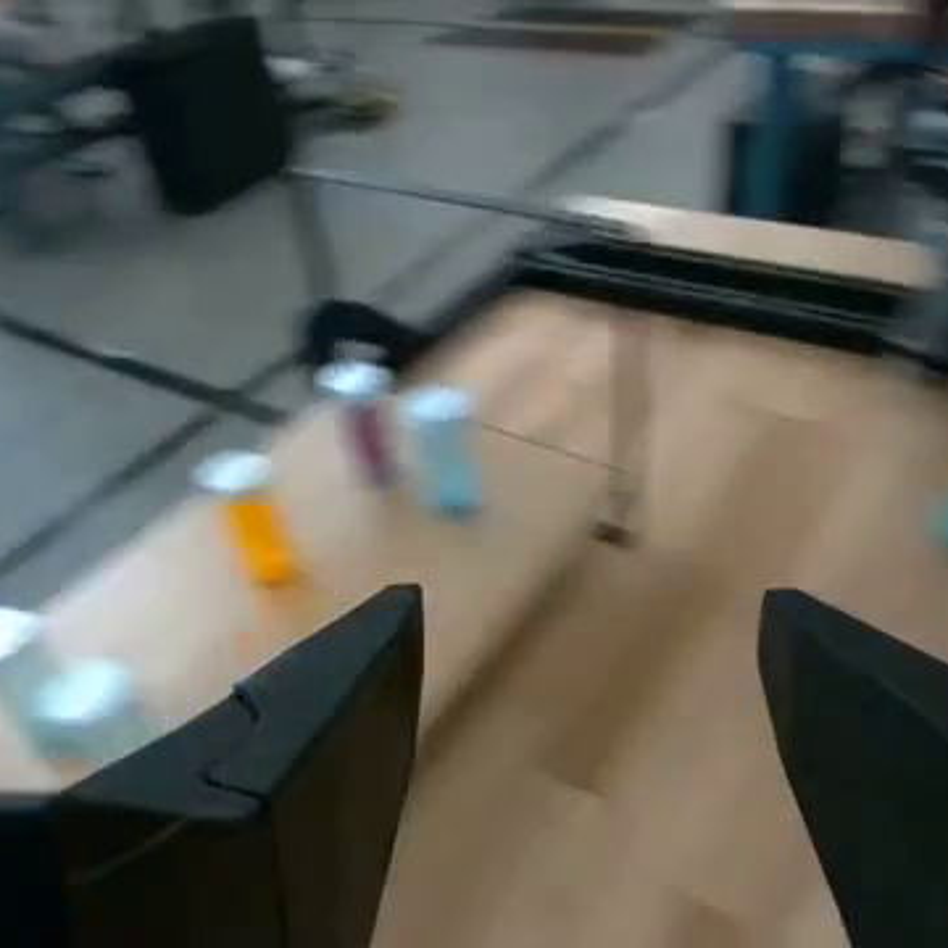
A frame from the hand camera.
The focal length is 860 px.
Report fingertip-to-white cap at [1, 630] range.
A) 0.53m B) 0.99m C) 0.28m
=> C
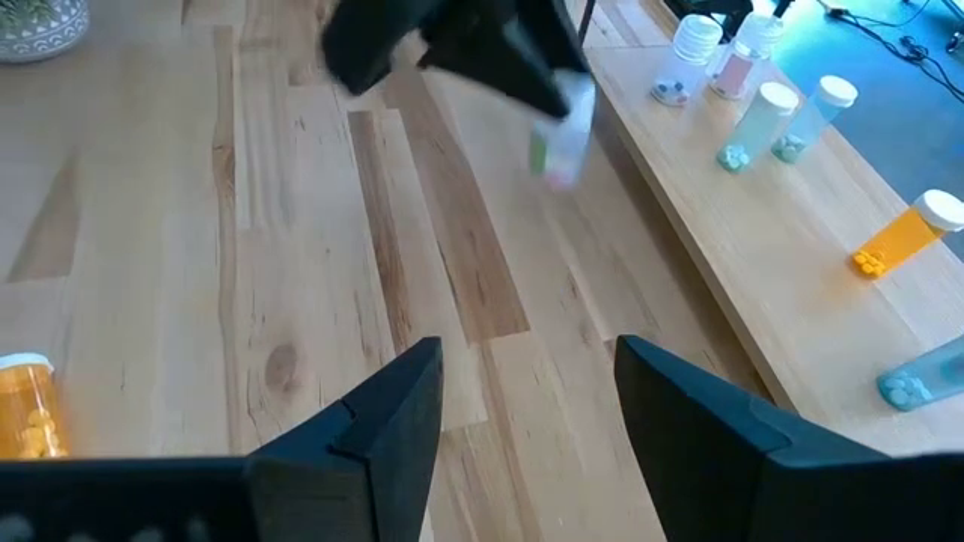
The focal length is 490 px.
Report fingertip-to-orange pill bottle at [931, 217] range.
A) 1.55m B) 0.90m C) 0.30m D) 0.52m
=> C
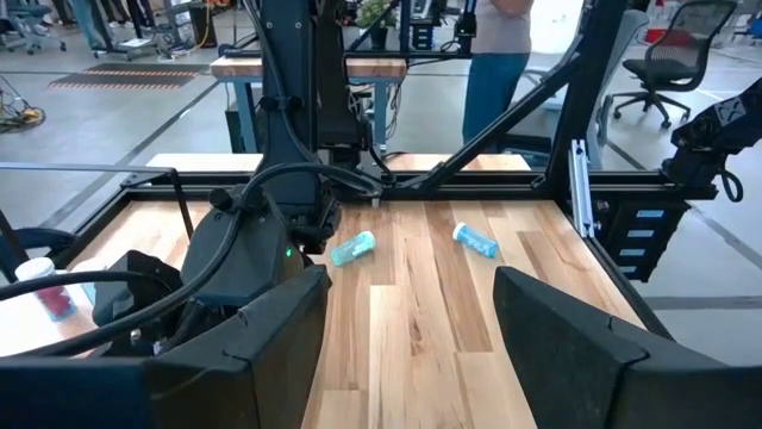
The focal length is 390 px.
Report fingertip-to-white cap at [36, 263] range.
A) 0.27m B) 0.42m C) 0.66m D) 0.17m
=> B
